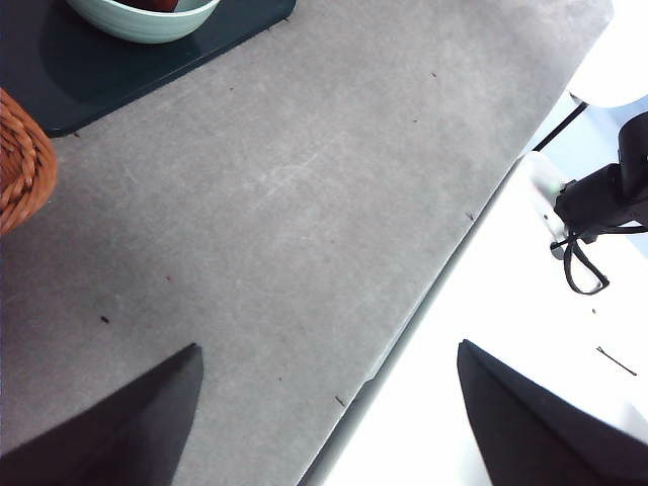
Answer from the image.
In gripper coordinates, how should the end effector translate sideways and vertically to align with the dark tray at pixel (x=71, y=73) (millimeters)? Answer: The alignment correction needed for the dark tray at pixel (x=71, y=73) in the gripper frame is 172 mm left and 70 mm up.
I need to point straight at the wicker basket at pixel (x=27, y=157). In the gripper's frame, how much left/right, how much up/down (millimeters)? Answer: Move the gripper 146 mm left and 32 mm up.
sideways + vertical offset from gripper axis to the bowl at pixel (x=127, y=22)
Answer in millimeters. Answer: Aligning the claw with the bowl at pixel (x=127, y=22) in the gripper's own frame takes 129 mm left and 99 mm up.
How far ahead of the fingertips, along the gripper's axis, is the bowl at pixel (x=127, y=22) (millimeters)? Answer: 215 mm ahead.
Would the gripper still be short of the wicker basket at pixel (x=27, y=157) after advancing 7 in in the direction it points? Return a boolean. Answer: false
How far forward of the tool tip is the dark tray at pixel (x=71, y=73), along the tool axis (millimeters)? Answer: Something like 219 mm.
